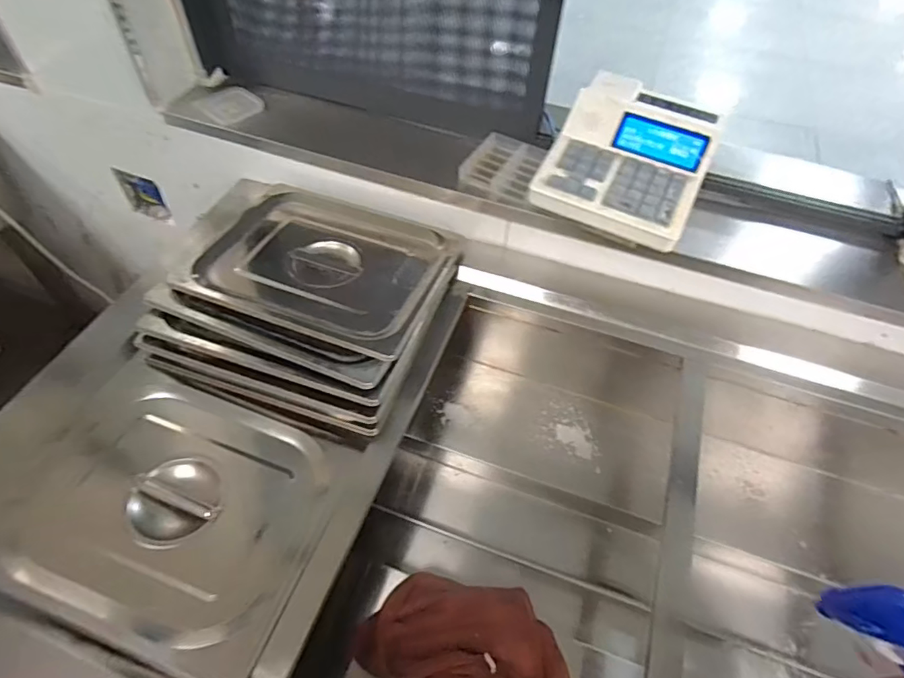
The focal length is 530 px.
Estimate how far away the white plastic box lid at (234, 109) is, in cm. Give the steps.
Edges: (194, 104), (265, 107)
Actual size ≈ 11.5 cm
Size in the image = √((265 - 194)² + (107 - 104)²) = 71 px
Distance from the camera = focal length · actual size / size in the image = 530 · 11.5 / 71 = 85.8 cm
